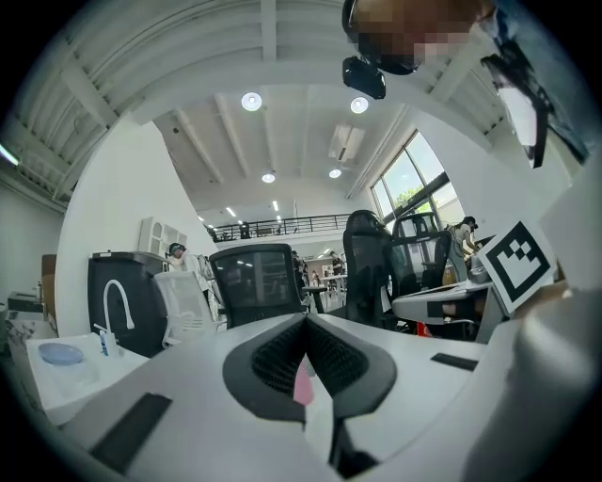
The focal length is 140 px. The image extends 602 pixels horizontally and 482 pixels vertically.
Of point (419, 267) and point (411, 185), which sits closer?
point (419, 267)

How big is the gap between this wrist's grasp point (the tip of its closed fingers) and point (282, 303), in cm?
68.3

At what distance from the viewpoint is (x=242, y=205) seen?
6.191m

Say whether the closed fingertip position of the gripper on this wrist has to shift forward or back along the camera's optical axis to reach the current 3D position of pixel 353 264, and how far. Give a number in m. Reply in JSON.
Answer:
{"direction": "forward", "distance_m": 0.643}

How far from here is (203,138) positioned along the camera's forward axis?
383.1 cm

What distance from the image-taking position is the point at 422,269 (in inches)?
32.19

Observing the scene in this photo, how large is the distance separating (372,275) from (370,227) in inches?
11.60

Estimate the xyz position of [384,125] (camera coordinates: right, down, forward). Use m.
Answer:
(2.532, -3.641, 3.302)

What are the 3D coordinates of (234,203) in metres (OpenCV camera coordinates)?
(-3.105, -1.803, 6.052)

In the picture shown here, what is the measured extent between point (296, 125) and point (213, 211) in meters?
5.295

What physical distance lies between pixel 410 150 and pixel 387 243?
15.359 ft

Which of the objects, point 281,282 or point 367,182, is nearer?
point 281,282

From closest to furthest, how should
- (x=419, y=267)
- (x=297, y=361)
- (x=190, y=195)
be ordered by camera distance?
(x=297, y=361), (x=419, y=267), (x=190, y=195)

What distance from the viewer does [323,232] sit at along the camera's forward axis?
5.771m

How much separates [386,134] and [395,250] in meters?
4.630

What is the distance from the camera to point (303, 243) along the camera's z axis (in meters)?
5.537

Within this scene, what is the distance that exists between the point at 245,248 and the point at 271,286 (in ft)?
0.784

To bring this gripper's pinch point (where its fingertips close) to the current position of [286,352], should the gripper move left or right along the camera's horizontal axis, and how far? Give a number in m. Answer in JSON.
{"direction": "left", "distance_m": 0.019}

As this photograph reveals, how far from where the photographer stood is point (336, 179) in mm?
6270

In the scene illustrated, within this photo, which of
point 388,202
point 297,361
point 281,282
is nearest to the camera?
point 297,361

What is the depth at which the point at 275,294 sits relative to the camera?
2.359 ft

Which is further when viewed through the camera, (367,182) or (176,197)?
(367,182)

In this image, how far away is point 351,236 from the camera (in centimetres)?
75.0

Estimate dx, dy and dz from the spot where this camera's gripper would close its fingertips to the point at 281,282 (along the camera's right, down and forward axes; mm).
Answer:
(-114, 150, 597)

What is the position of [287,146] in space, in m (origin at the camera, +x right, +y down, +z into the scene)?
(-0.567, -3.646, 4.748)

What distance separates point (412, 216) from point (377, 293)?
0.541 m

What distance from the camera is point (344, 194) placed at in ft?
21.031
